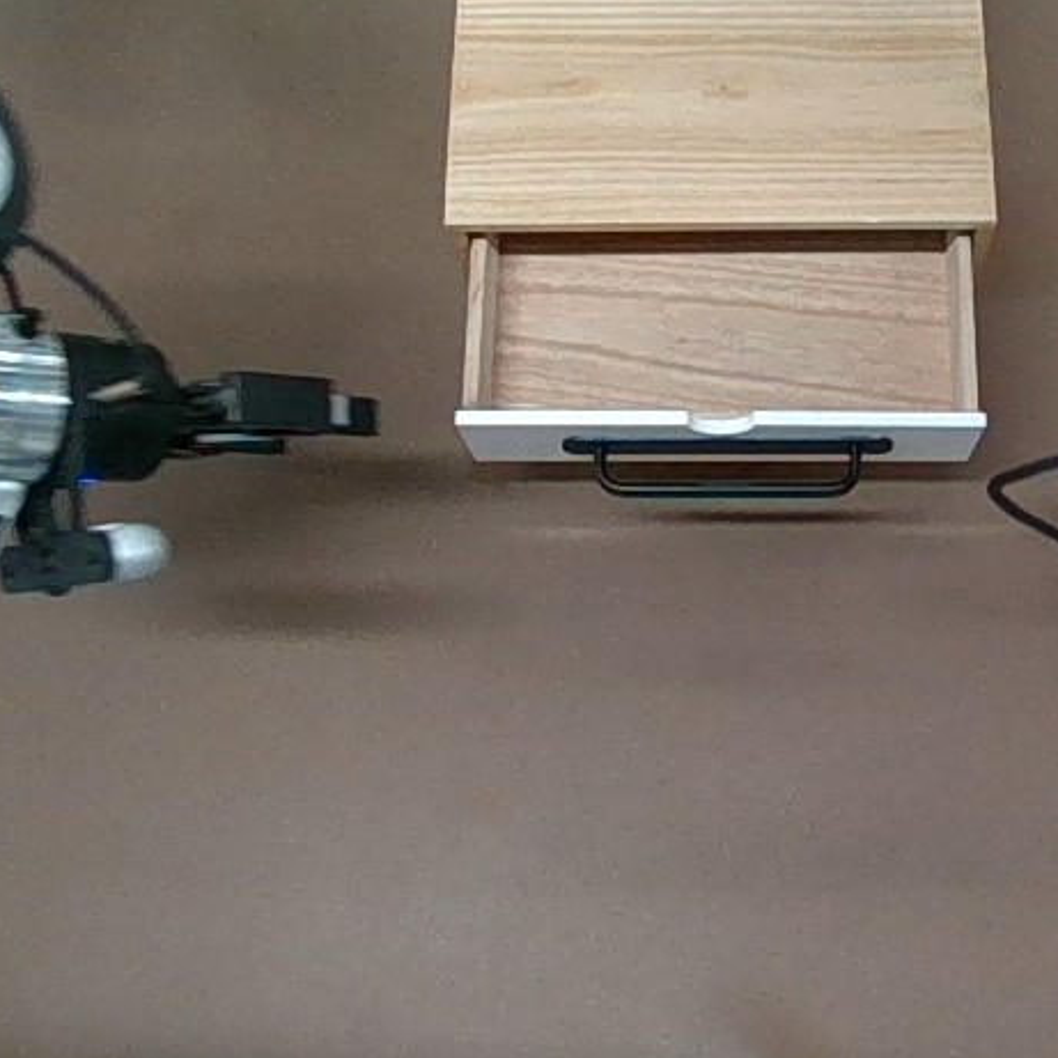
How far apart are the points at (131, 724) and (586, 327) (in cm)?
42.4
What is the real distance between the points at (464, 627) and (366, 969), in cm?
23.7
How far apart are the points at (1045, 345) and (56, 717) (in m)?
0.770
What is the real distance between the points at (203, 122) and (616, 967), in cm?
72.8
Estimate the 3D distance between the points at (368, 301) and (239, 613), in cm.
25.6
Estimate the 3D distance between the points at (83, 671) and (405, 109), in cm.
49.8
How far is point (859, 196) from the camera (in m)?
0.942
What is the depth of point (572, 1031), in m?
0.984
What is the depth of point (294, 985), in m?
0.995
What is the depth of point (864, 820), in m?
1.030
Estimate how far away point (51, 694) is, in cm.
105.8
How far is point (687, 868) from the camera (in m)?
1.018
